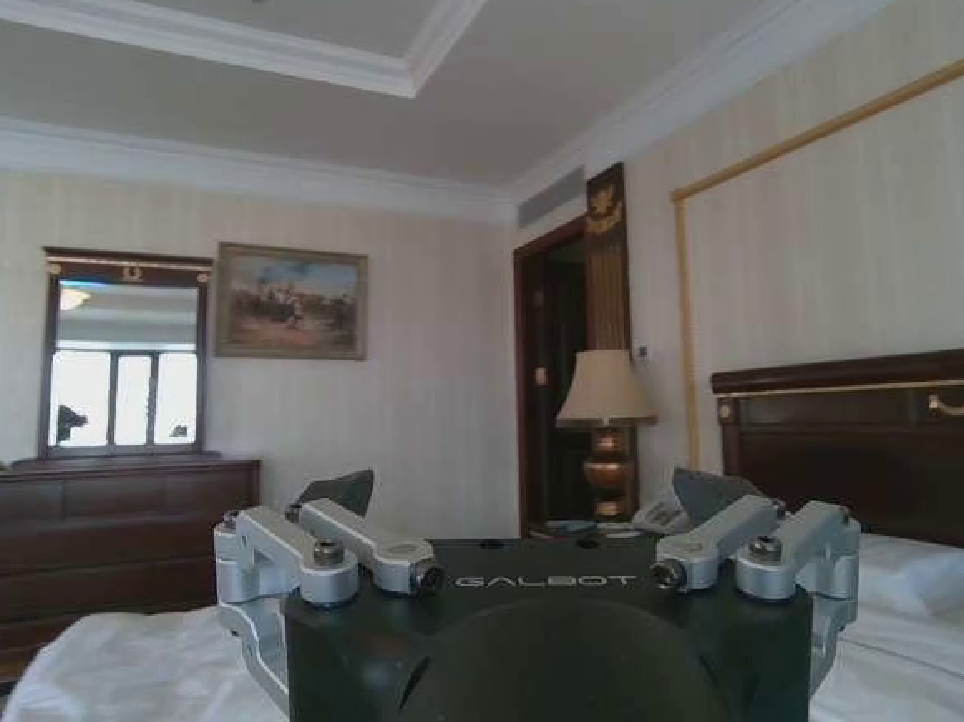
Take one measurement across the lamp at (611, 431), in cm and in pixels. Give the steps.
True size ≈ 58.2 cm
Endpoints: (578, 353), (630, 476)
Size in the image = sqrt((630 - 578)^2 + (476 - 353)^2) = 134 px
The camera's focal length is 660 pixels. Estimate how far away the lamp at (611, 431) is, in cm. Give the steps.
Depth = focal length * true size / size in the image = 660 * 58.2 / 134 = 286.7 cm
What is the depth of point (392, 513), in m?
3.75
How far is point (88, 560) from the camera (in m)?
2.69
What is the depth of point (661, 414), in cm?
296.4
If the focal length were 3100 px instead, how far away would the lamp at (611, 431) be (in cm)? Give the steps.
Depth = focal length * true size / size in the image = 3100 * 58.2 / 134 = 1346.4 cm
